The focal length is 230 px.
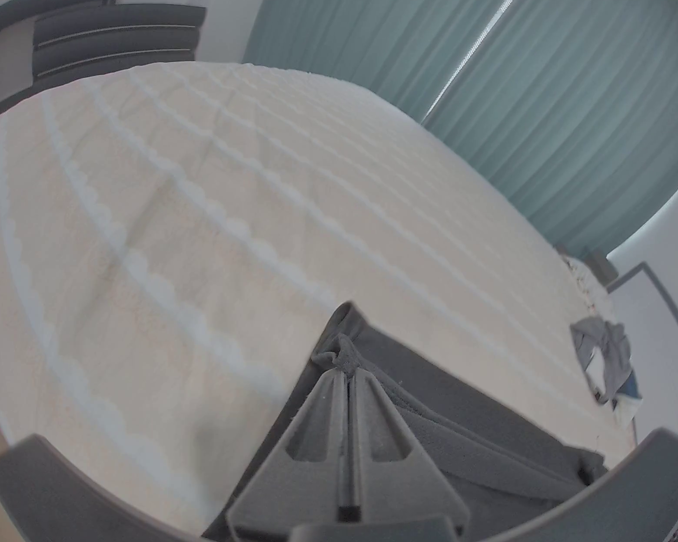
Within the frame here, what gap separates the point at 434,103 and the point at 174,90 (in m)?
1.431

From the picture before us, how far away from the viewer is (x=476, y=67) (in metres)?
0.867

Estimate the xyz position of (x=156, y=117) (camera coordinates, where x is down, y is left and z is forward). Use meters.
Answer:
(-0.185, 0.229, 0.196)

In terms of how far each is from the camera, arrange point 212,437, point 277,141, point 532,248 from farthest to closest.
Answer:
point 532,248, point 277,141, point 212,437

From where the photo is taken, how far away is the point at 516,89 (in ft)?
2.718

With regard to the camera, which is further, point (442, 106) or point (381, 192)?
point (442, 106)

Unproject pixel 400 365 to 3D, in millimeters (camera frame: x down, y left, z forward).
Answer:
(75, -48, 169)

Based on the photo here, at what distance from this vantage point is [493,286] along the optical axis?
0.318m

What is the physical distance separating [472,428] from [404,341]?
0.105 meters

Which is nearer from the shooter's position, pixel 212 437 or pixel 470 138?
pixel 212 437

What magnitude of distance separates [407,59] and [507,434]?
1704mm

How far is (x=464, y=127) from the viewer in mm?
1118

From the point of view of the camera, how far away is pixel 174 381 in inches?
3.95

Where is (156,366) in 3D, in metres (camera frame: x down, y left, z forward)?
(0.053, 0.100, 0.099)

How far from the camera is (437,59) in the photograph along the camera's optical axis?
0.934m

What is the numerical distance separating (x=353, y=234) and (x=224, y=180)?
141mm

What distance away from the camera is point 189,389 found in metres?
0.102

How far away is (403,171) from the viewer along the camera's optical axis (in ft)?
1.357

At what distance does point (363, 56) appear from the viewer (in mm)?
1095

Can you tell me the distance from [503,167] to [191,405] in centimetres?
169.4

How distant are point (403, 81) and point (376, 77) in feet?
0.621

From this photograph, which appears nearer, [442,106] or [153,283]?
[153,283]

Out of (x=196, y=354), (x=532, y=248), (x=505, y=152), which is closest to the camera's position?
(x=196, y=354)
